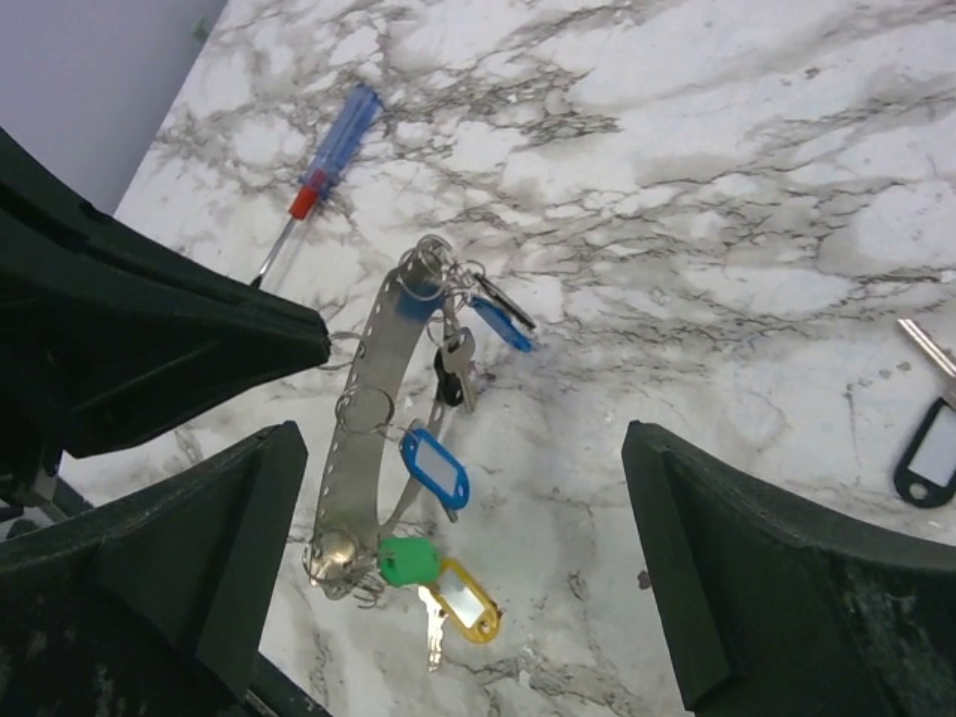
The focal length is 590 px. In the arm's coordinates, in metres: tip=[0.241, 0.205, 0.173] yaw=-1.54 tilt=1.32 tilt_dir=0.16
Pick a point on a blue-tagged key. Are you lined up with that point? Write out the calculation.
Blue-tagged key: pixel (486, 309)
Spot straight below the gripper: (628, 523)
Gap right in the picture ≈ -0.041 m
Gap up in the picture ≈ 0.095 m
Picture right, in the arm's axes = (cos(yaw), sin(yaw)) = (cos(-1.54), sin(-1.54)) = (0.031, -1.000)
Picture up, in the arm's axes = (-sin(yaw), cos(yaw)) = (1.000, 0.031)
Move = gap right × picture right + gap up × picture up = -0.041 × (0.031, -1.000) + 0.095 × (1.000, 0.031) = (0.094, 0.044) m
New position = tip + move = (0.241, 0.205) + (0.094, 0.044) = (0.335, 0.249) m
Length of the move = √(0.094² + 0.044²) = 0.104 m
Lined up (within 0.02 m)? 0.104 ≥ 0.02, so no
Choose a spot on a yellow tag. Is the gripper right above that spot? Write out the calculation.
Yellow tag: pixel (463, 598)
Spot straight below the gripper: (628, 523)
Gap right in the picture ≈ -0.090 m
Gap up in the picture ≈ -0.031 m
Picture right, in the arm's axes = (cos(yaw), sin(yaw)) = (cos(-1.54), sin(-1.54)) = (0.031, -1.000)
Picture up, in the arm's axes = (-sin(yaw), cos(yaw)) = (1.000, 0.031)
Move = gap right × picture right + gap up × picture up = -0.090 × (0.031, -1.000) + (-0.031) × (1.000, 0.031) = (-0.034, 0.089) m
New position = tip + move = (0.241, 0.205) + (-0.034, 0.089) = (0.207, 0.294) m
Length of the move = √((-0.034)² + 0.089²) = 0.095 m
Lined up (within 0.02 m)? 0.095 ≥ 0.02, so no
